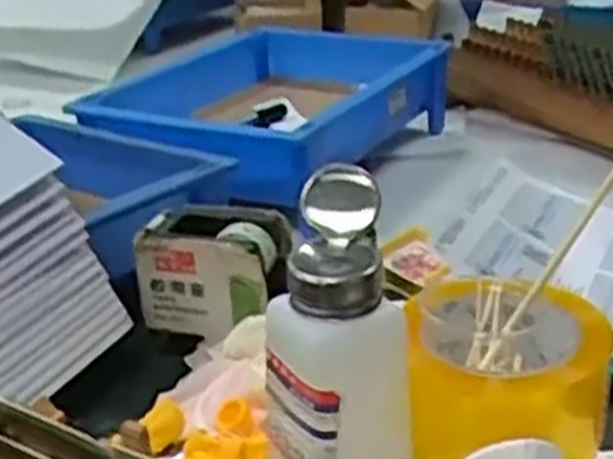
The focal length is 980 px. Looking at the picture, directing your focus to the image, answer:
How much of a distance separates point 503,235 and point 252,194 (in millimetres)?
187

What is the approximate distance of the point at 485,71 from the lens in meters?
0.88

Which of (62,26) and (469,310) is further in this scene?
(62,26)

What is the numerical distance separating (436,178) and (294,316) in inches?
15.58

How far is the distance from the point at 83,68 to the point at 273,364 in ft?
2.52

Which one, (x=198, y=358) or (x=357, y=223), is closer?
(x=357, y=223)

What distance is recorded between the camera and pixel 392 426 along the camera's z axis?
1.424 feet

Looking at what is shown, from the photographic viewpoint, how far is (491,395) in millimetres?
448

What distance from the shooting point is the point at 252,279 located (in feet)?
1.77

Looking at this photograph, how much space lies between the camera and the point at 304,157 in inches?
26.71

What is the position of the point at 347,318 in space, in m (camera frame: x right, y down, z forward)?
(0.017, 0.036, 0.398)

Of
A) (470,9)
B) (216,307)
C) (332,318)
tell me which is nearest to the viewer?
(332,318)

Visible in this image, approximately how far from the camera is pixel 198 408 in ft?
1.66

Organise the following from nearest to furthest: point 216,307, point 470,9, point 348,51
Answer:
point 216,307, point 348,51, point 470,9

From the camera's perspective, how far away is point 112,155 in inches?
27.43

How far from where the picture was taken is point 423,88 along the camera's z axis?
0.84m

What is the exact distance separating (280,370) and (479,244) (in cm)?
21.7

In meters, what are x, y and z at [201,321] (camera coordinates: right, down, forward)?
(-0.060, 0.052, 0.561)

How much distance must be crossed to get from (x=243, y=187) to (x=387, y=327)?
0.31m

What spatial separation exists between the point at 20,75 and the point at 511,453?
2.901ft

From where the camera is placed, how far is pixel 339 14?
1115 millimetres

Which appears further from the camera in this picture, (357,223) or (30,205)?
(30,205)

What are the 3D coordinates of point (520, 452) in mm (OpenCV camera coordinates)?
(91, 95, 412)
